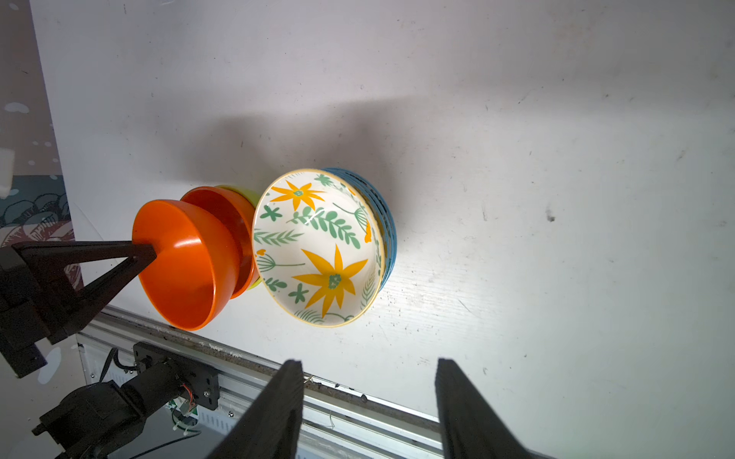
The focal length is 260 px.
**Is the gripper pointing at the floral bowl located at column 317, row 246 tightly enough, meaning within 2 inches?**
No.

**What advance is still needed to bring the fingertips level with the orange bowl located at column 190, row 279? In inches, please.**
6.0 inches.

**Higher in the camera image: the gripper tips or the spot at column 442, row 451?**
The gripper tips.

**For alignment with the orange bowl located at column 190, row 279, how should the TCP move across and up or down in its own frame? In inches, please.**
7.3 inches to the left, 3.0 inches down.

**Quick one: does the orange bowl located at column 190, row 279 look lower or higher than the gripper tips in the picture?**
Higher.

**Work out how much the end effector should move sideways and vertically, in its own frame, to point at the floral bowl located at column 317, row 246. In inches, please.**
2.0 inches to the left, 1.7 inches down.

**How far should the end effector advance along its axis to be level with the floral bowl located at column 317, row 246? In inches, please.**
6.3 inches.

